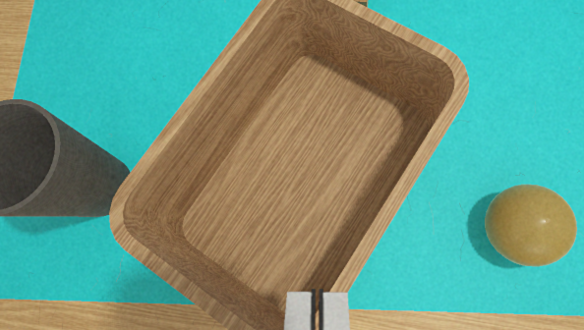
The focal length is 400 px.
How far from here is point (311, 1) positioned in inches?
10.03

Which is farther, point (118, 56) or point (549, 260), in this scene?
point (118, 56)

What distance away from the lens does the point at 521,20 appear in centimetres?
30.8

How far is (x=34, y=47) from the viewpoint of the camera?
0.369 meters

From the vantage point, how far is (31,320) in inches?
12.23

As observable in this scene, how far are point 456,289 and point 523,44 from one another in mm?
195

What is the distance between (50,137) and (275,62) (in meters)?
0.163

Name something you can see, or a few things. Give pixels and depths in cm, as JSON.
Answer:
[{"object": "cup", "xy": [21, 161], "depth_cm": 28.2}, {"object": "ball", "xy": [530, 225], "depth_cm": 22.6}, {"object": "bin", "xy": [288, 158], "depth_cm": 30.6}]

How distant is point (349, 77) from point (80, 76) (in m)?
0.230

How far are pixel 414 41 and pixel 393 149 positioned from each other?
0.091 m

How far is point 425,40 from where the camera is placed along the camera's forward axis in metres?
0.227

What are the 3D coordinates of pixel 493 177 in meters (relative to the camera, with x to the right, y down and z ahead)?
(0.146, 0.009, 0.283)

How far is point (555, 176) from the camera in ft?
0.908

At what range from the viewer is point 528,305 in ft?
0.854

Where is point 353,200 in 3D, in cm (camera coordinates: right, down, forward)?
(4.5, 2.6, 29.1)

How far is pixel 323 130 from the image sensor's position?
30.8cm
